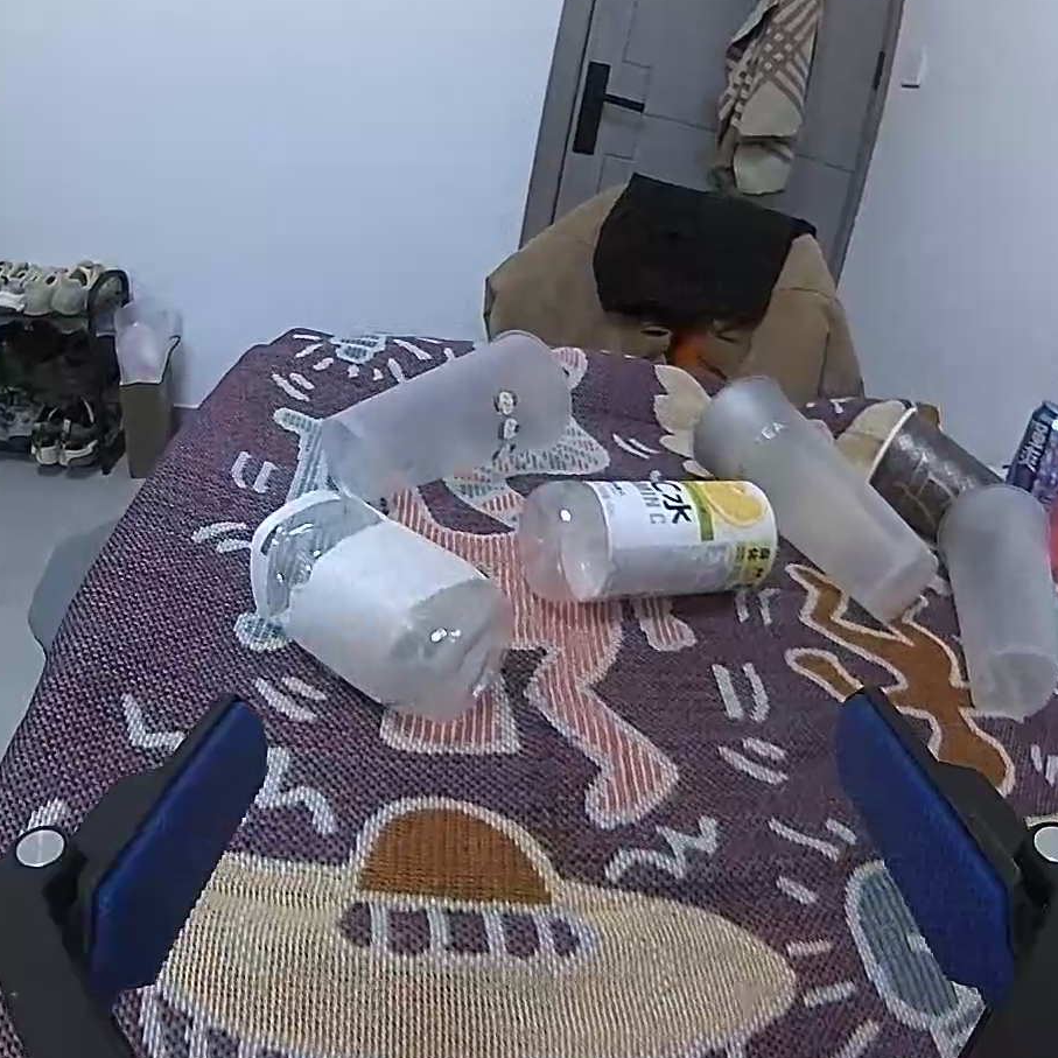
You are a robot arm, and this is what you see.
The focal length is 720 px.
Operator: How long is the frosted cup near (504, 393), measured along its longest visible side? No need to be exact.
Robot: 0.17 m.
Operator: Confirm or deny: the frosted cup near (504, 393) is wider than 0.15 m. Yes or no?
Robot: No.
